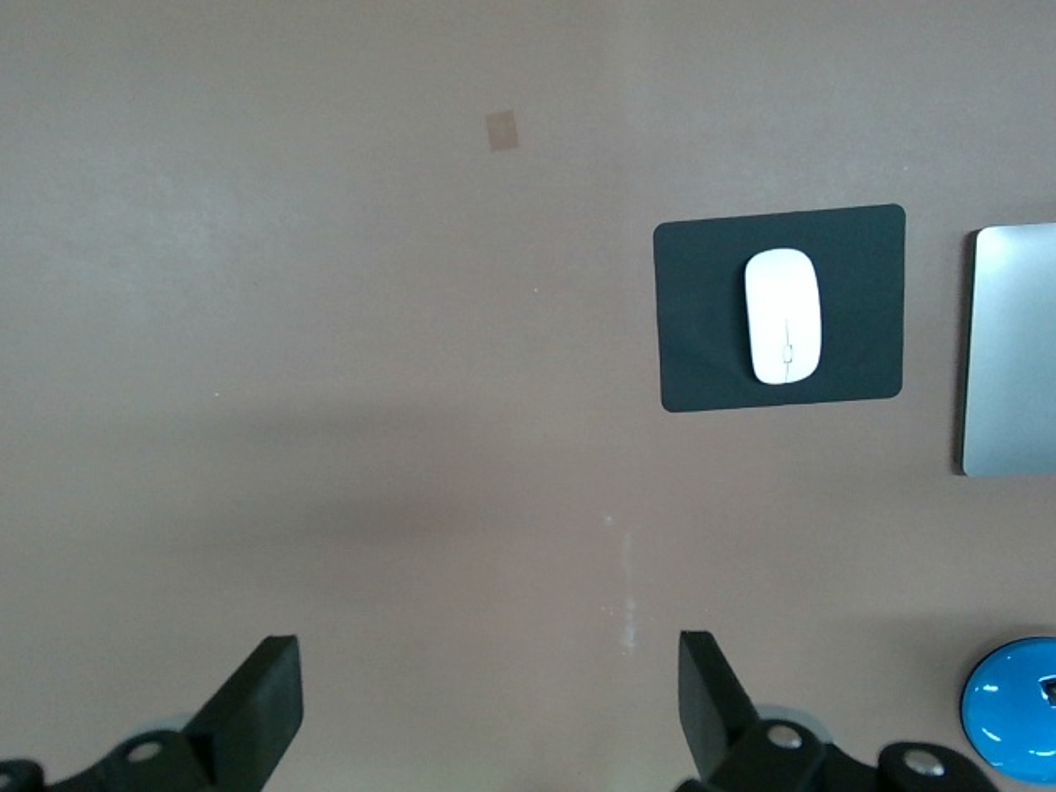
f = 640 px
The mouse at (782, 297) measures 6 cm across.
